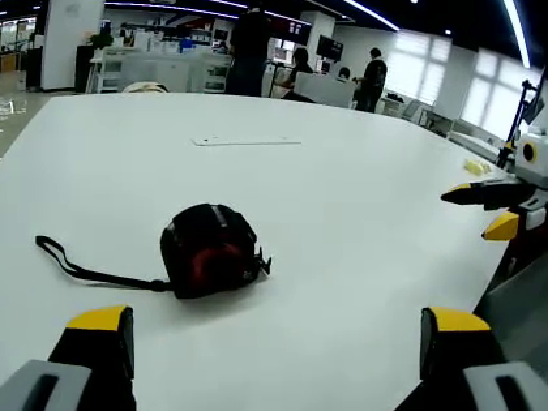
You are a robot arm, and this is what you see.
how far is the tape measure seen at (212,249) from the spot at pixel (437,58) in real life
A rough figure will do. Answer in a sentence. Measured point to point, the spot at pixel (437,58) and the tape measure seen at (212,249) are 687 cm apart.
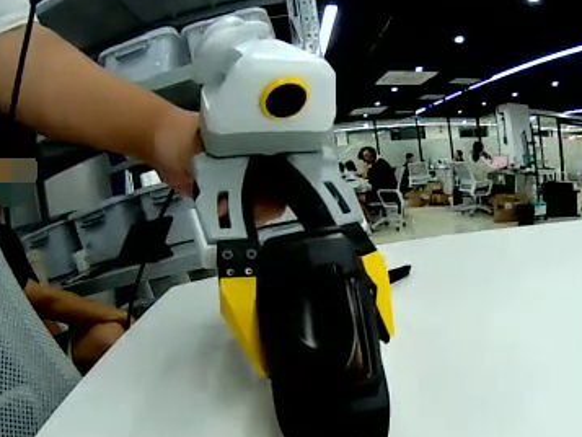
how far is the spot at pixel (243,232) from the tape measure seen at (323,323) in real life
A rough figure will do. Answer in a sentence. Measured point to point, the tape measure seen at (323,323) and the spot at pixel (243,232) are 8 cm apart.
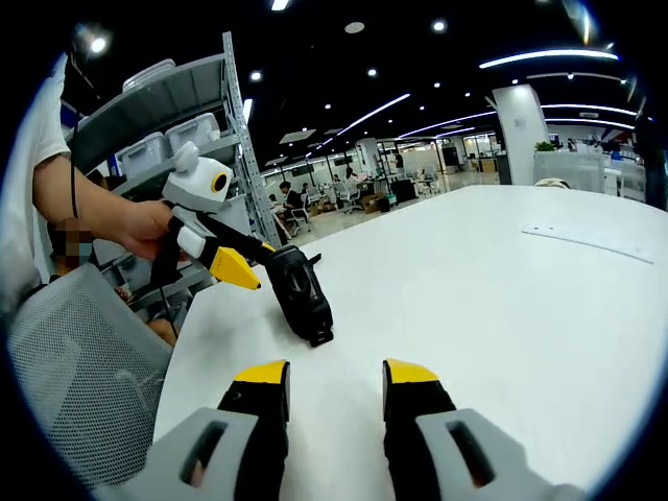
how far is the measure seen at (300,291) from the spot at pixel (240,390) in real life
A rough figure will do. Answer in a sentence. Measured point to point, the spot at pixel (240,390) and the measure seen at (300,291) are 14 cm apart.
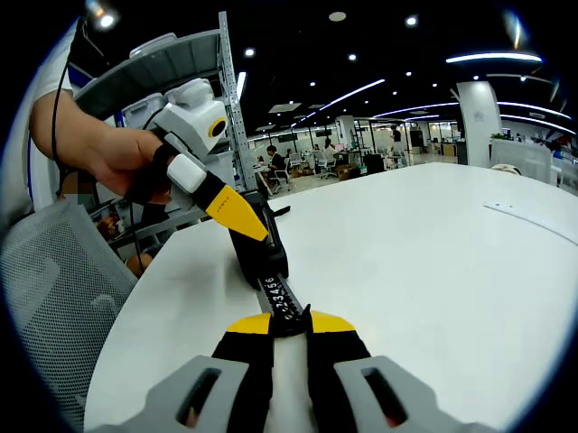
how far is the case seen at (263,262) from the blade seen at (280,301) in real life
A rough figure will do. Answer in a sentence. Measured point to point, the blade seen at (280,301) and the case seen at (263,262) are 4 cm apart.
